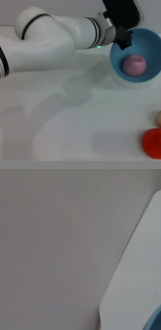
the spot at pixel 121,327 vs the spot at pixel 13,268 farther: spot at pixel 121,327
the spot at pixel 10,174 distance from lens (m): 0.305
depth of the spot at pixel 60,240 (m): 0.381
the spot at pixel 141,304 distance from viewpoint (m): 0.433
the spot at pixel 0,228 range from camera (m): 0.296
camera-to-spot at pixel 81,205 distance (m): 0.419
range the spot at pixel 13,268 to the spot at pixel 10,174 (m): 0.119
